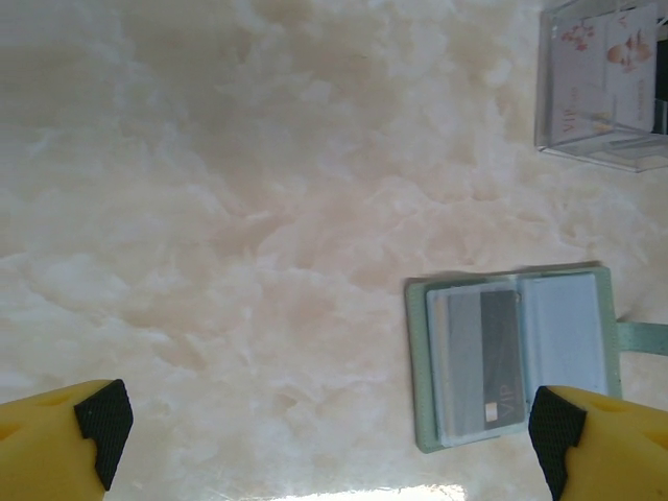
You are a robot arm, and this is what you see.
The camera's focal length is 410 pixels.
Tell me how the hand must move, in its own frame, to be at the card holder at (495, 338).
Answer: 106 mm right, 92 mm down and 144 mm forward
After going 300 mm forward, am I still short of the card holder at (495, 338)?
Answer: No
